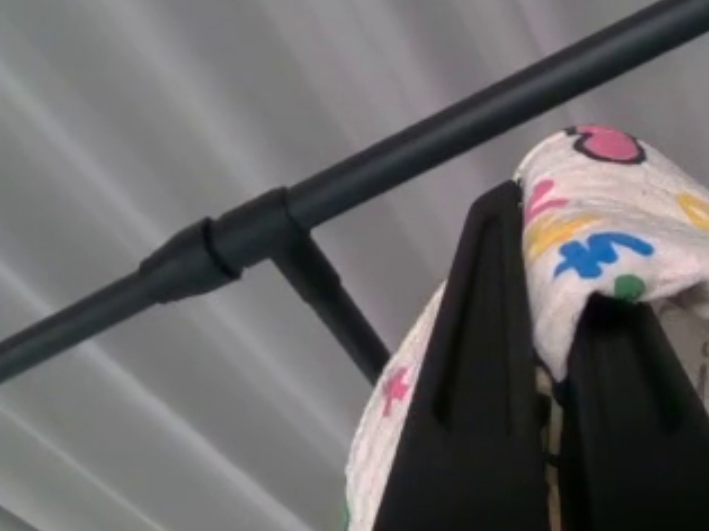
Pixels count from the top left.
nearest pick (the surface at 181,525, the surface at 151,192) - the surface at 151,192
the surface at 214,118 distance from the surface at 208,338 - 0.40 m
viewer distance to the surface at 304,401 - 1.35 m
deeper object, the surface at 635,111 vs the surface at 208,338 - the surface at 208,338
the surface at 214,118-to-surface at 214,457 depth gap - 0.36 m
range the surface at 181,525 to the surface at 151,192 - 0.70 m
